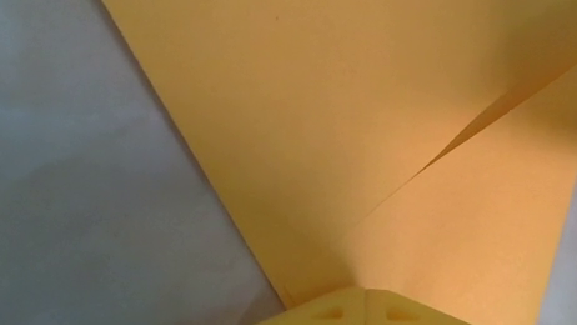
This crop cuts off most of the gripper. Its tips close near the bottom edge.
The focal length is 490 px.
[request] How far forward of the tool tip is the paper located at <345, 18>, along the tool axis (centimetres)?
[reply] 2 cm
